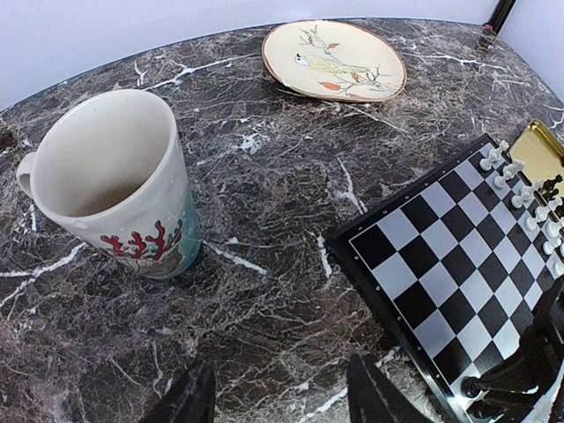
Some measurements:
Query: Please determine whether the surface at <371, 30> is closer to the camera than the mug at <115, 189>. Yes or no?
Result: no
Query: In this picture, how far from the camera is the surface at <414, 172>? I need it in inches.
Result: It's 12.2 inches away.
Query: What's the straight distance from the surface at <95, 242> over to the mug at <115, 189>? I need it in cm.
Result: About 8.0 centimeters, straight-line.
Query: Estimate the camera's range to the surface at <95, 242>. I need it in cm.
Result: The surface at <95, 242> sits about 14.8 centimeters away.
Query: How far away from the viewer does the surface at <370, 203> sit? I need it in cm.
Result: 29.1 centimeters.
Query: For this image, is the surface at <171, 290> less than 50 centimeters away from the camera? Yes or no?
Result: yes
